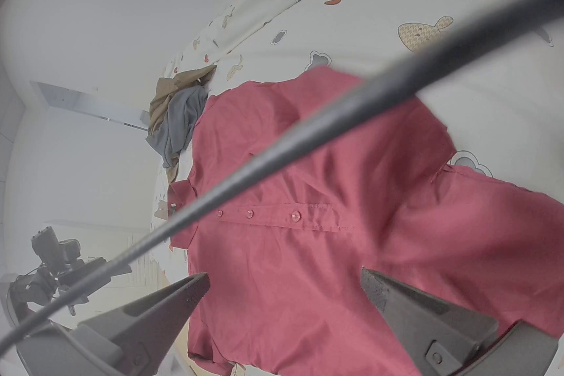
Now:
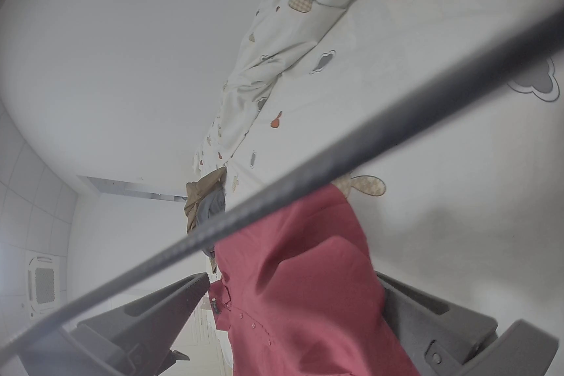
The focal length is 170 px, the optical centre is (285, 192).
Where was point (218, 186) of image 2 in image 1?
[199, 85]
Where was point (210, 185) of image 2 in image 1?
[191, 79]
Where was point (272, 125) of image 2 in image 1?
[328, 3]
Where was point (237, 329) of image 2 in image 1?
[207, 234]
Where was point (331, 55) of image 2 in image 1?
out of view
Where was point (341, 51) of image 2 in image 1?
out of view
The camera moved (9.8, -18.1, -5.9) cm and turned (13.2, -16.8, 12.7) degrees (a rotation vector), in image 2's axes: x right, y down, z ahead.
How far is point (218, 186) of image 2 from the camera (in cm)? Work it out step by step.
Match in image 1: (199, 85)
Lens distortion: too large to triangulate
Depth ≈ 76.0 cm
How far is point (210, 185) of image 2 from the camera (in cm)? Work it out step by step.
Match in image 1: (191, 79)
Lens distortion: too large to triangulate
Depth ≈ 72.8 cm
